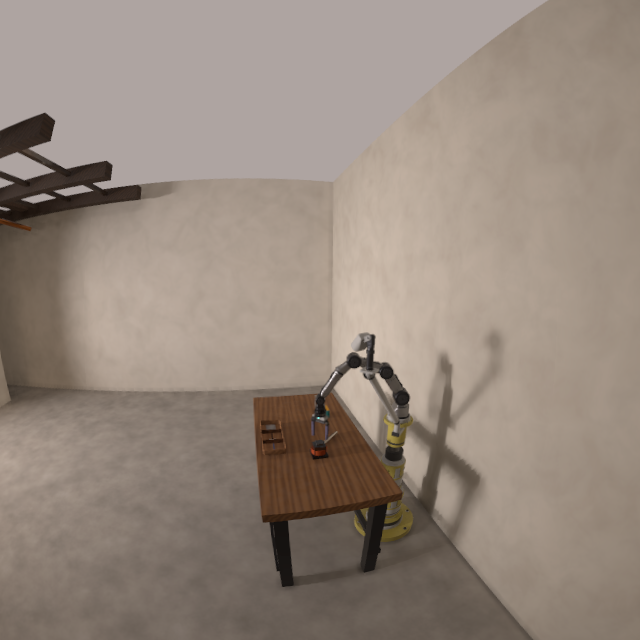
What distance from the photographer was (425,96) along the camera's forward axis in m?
1.651

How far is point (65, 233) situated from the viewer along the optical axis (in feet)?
10.732

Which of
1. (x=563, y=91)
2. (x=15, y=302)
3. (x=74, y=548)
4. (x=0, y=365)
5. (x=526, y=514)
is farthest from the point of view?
(x=15, y=302)

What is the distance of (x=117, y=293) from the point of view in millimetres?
3636

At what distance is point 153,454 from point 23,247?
13.334 feet

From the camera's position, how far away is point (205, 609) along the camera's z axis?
1.000 meters

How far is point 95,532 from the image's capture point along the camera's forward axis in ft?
4.344

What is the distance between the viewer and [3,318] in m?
3.110

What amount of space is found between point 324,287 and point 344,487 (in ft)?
10.784

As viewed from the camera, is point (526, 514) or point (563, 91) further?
point (526, 514)

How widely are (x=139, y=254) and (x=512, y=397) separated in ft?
14.473

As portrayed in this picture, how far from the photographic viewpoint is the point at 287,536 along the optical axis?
3.830 feet

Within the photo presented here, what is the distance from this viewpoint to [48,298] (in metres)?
3.338

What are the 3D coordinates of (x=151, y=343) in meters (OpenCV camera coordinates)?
(-2.423, 0.338, 3.862)

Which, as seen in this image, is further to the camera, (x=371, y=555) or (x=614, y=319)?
(x=371, y=555)

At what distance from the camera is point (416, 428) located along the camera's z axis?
2092mm

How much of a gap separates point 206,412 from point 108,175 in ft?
9.870

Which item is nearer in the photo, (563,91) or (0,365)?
(563,91)

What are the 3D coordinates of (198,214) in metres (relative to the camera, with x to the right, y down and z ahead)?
(-1.673, -1.453, 3.747)

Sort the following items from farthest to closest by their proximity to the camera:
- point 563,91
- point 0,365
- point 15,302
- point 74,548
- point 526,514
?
1. point 15,302
2. point 0,365
3. point 74,548
4. point 526,514
5. point 563,91

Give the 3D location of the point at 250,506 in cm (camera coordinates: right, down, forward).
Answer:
(-52.6, 141.0, 193.7)

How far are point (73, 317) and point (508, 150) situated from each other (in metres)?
5.286

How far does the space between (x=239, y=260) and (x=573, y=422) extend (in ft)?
13.027
